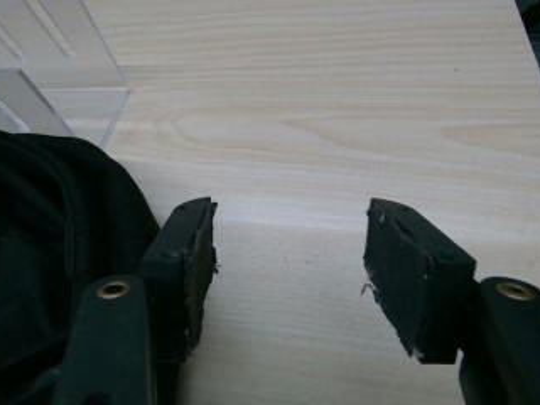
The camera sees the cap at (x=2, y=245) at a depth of 147 millimeters.
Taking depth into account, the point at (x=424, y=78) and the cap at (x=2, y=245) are 235 millimeters apart.
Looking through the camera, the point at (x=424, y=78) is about 221 millimeters away.
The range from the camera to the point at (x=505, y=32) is 235 millimeters.
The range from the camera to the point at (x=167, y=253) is 73 millimeters.
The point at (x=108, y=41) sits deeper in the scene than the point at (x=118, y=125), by 56 millimeters.
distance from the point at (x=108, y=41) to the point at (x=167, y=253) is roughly 280 millimeters
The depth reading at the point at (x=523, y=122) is 195 millimeters.
